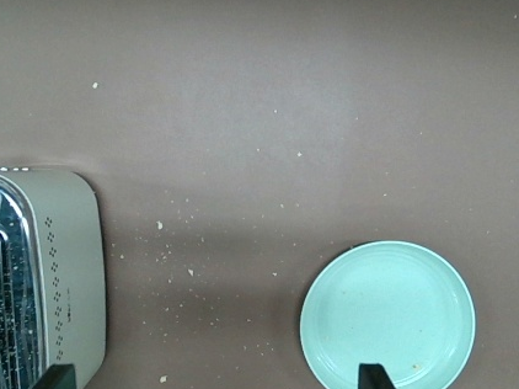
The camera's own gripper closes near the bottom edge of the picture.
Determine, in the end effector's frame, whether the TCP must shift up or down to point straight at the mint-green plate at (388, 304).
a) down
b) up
a
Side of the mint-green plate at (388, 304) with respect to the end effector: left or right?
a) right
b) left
a
